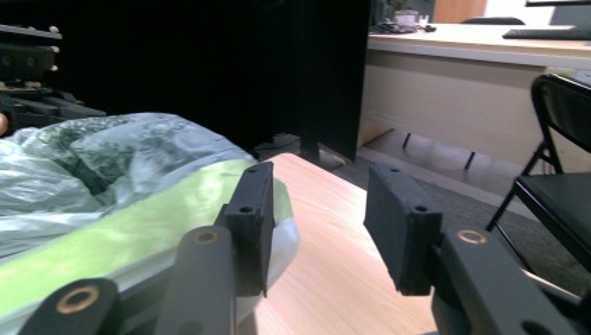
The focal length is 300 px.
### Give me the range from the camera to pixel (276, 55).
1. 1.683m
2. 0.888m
1.

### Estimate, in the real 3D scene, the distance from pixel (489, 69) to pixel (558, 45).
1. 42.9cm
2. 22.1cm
2.

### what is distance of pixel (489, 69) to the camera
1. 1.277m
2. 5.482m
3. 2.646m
1.

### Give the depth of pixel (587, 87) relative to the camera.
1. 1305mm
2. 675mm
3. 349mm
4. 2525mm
2.

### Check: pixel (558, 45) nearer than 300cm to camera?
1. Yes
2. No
1.

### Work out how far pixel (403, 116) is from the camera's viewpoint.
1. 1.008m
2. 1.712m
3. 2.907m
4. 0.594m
2.

